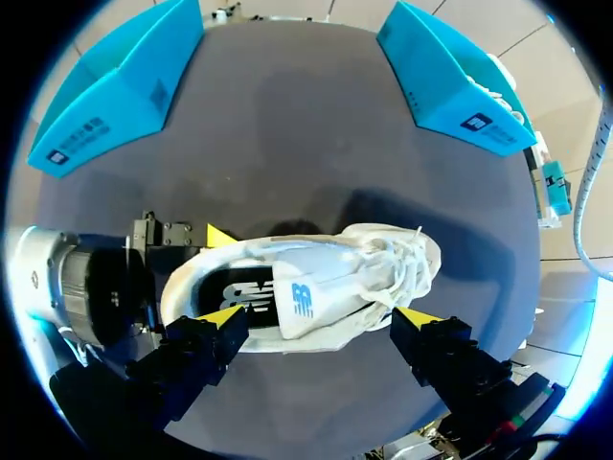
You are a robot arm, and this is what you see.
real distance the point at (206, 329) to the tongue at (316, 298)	8 centimetres
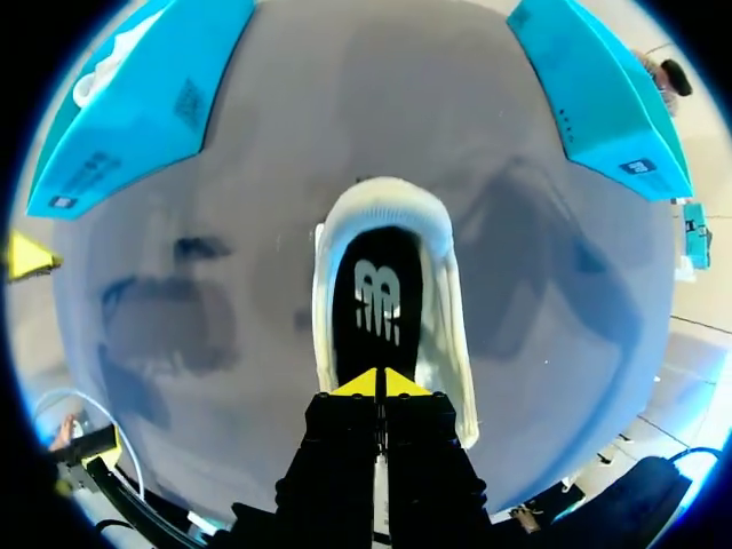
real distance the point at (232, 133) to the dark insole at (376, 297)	20 centimetres
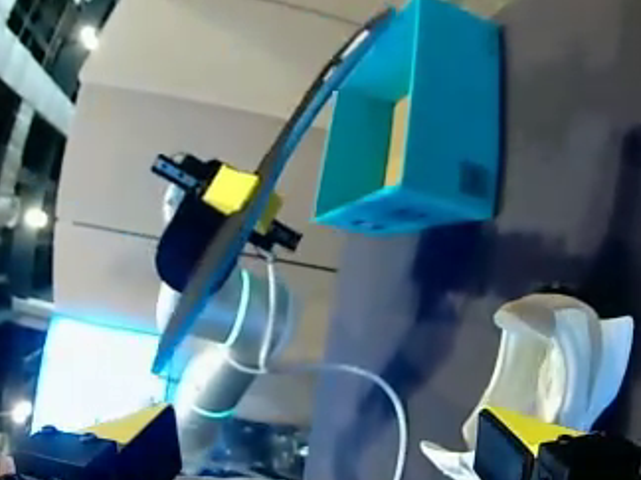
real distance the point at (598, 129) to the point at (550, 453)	39 centimetres
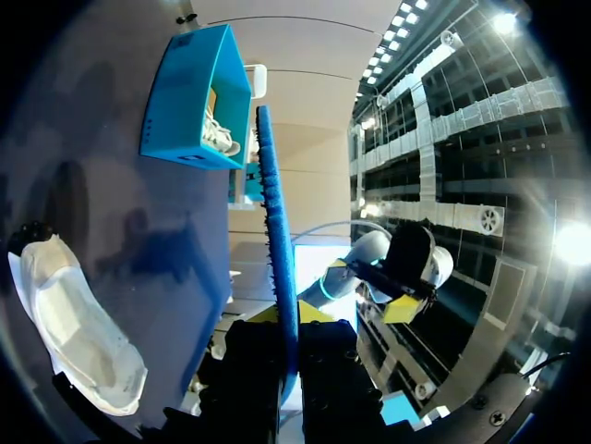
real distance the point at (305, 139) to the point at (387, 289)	248 centimetres
